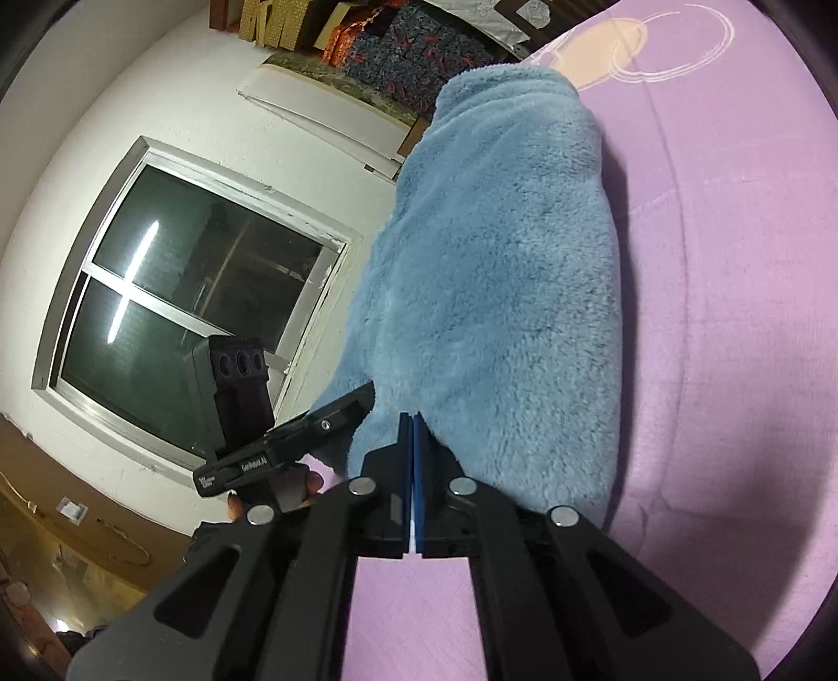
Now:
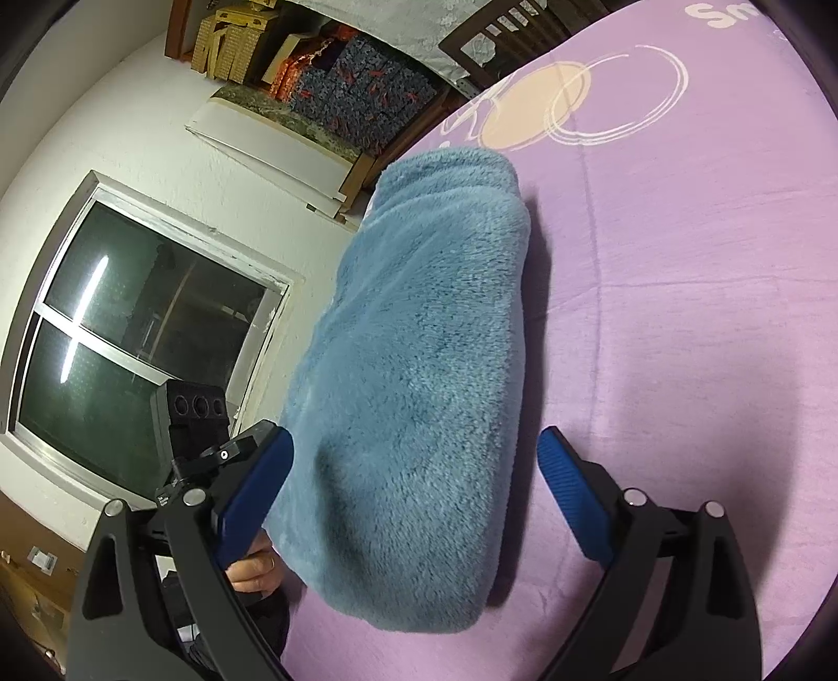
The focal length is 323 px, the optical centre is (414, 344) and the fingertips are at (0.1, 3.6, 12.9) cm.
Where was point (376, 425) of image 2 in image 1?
[487, 291]
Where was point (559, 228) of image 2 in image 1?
[631, 146]
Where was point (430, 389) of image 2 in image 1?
[542, 248]
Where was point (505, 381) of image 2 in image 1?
[612, 248]
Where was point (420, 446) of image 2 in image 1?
[543, 304]
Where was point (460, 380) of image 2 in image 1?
[571, 240]
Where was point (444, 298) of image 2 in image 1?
[538, 170]
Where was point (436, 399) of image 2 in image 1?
[551, 257]
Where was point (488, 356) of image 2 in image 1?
[592, 221]
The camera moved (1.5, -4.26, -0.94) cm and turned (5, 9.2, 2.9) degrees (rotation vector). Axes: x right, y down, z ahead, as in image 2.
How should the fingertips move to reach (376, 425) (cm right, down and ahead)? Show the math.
In image 1: (487, 291)
Lens distortion: small
Corrected for the turn = (487, 291) rotated by (-5, -9.2, -2.9) degrees = (432, 318)
Disparity in y = 318 - 425 = -107 px
Pixels from centre = 318 - 344 = -26 px
Depth = (focal length * move down - pixels from centre * move ahead) / disparity = (323 * (-4.26) - (-26) * (-0.94)) / (-107) = (-1375.98 - 24.44) / (-107) = -1400.42 / (-107) = 13.1 cm
Right of the camera = (x - centre x) * depth / focal length = (376 - 414) * 13.1 / 323 = -1.5 cm
Down from the camera = (y - centre y) * depth / focal length = (425 - 344) * 13.1 / 323 = 3.3 cm
Offset = (right, down, depth) - fingertips = (-1.5, 3.3, 13.1) - (0.1, 3.6, 12.9) = (-1.6, -0.3, 0.2) cm
Would the fingertips close on that exact spot? yes
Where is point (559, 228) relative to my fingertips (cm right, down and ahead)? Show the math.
In image 1: (631, 146)
Lens distortion: too large to triangulate
Estimated depth ≈ 16.9 cm
Right of the camera ≈ 8.6 cm
Down from the camera ≈ -6.8 cm
Offset = (right, down, depth) - fingertips = (8.6, -6.8, 16.9) - (0.1, 3.6, 12.9) = (8.5, -10.4, 4.0) cm
Would the fingertips close on that exact spot? no
